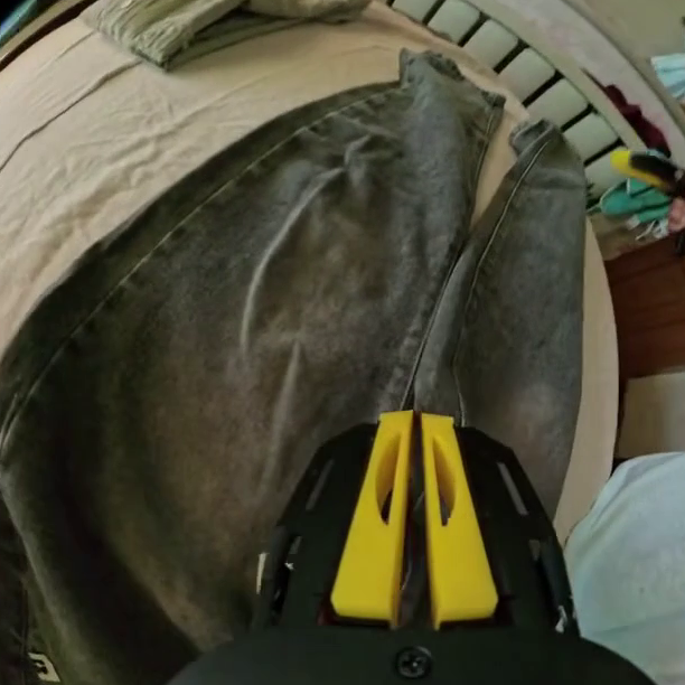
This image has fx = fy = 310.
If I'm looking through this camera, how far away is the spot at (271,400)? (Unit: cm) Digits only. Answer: 21.9
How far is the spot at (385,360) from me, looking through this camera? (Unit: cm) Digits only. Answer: 24.7
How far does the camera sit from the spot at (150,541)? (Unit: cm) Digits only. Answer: 15.7
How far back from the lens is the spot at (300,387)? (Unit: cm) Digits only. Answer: 22.5
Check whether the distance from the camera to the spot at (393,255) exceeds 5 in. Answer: yep
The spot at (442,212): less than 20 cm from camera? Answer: nope
